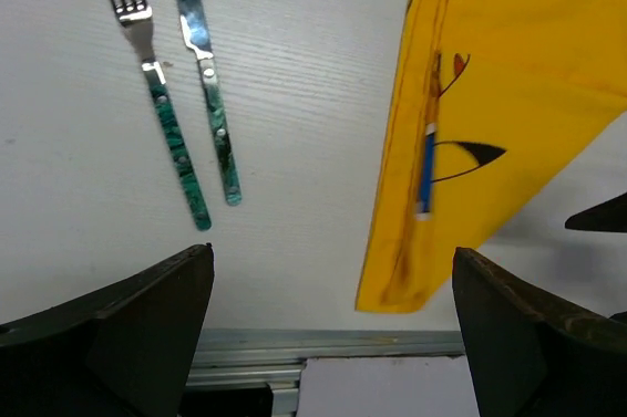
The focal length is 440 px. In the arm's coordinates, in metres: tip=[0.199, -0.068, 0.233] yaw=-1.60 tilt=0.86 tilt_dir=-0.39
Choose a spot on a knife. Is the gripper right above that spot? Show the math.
Knife: at (206, 71)
Going straight down, the gripper lands at: (239, 205)
Gap right in the picture ≈ -0.023 m
Gap up in the picture ≈ 0.104 m
Picture right, in the arm's axes = (cos(yaw), sin(yaw)) = (cos(-1.60), sin(-1.60)) = (-0.029, -1.000)
Picture up, in the arm's axes = (-sin(yaw), cos(yaw)) = (1.000, -0.029)
Move = gap right × picture right + gap up × picture up = -0.023 × (-0.029, -1.000) + 0.104 × (1.000, -0.029) = (0.105, 0.020) m
Target = tip + move = (0.199, -0.068) + (0.105, 0.020) = (0.304, -0.048) m
Length of the move = √(0.105² + 0.020²) = 0.107 m
Lined up (within 0.02 m)? 0.107 ≥ 0.02, so no
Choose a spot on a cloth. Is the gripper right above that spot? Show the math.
Cloth: at (509, 82)
Going straight down, the gripper lands at: (239, 205)
Gap right in the picture ≈ 0.261 m
Gap up in the picture ≈ 0.114 m
Picture right, in the arm's axes = (cos(yaw), sin(yaw)) = (cos(-1.60), sin(-1.60)) = (-0.029, -1.000)
Picture up, in the arm's axes = (-sin(yaw), cos(yaw)) = (1.000, -0.029)
Move = gap right × picture right + gap up × picture up = 0.261 × (-0.029, -1.000) + 0.114 × (1.000, -0.029) = (0.106, -0.264) m
Target = tip + move = (0.199, -0.068) + (0.106, -0.264) = (0.305, -0.332) m
Length of the move = √(0.106² + (-0.264)²) = 0.284 m
Lined up (within 0.02 m)? 0.284 ≥ 0.02, so no
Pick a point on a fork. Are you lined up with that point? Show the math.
Fork: at (155, 82)
Going straight down, the gripper lands at: (239, 205)
Gap right in the picture ≈ -0.060 m
Gap up in the picture ≈ 0.094 m
Picture right, in the arm's axes = (cos(yaw), sin(yaw)) = (cos(-1.60), sin(-1.60)) = (-0.029, -1.000)
Picture up, in the arm's axes = (-sin(yaw), cos(yaw)) = (1.000, -0.029)
Move = gap right × picture right + gap up × picture up = -0.060 × (-0.029, -1.000) + 0.094 × (1.000, -0.029) = (0.096, 0.057) m
Target = tip + move = (0.199, -0.068) + (0.096, 0.057) = (0.295, -0.011) m
Length of the move = √(0.096² + 0.057²) = 0.112 m
Lined up (within 0.02 m)? 0.112 ≥ 0.02, so no
